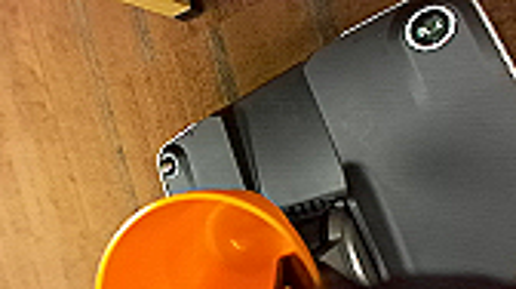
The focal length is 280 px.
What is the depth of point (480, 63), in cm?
33.9
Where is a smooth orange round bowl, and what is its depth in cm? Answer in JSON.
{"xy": [210, 238], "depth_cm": 16.7}
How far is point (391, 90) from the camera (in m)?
0.390
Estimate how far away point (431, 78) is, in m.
0.366
